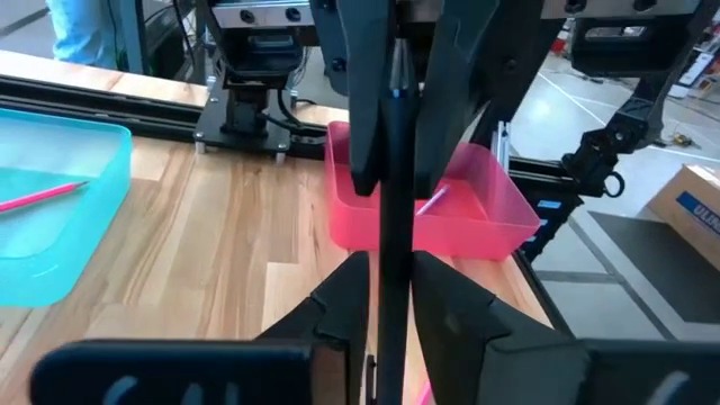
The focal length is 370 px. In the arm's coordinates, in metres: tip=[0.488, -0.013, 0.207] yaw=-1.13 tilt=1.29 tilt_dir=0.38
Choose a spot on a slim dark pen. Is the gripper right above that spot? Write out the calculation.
Slim dark pen: pixel (392, 192)
Where the gripper would land: (396, 269)
Offset right in the picture ≈ -0.007 m
Offset up in the picture ≈ 0.006 m
Picture right, in the arm's axes = (cos(yaw), sin(yaw)) = (cos(-1.13), sin(-1.13)) = (0.427, -0.904)
Picture up, in the arm's axes = (-sin(yaw), cos(yaw)) = (0.904, 0.427)
Move = offset right * picture right + offset up * picture up = -0.007 * (0.427, -0.904) + 0.006 * (0.904, 0.427) = (0.002, 0.009) m
Target = tip + move = (0.488, -0.013) + (0.002, 0.009) = (0.490, -0.004) m
Length of the move = sqrt(0.002^2 + 0.009^2) = 0.009 m
Lined up (within 0.02 m)? 0.009 < 0.02, so yes
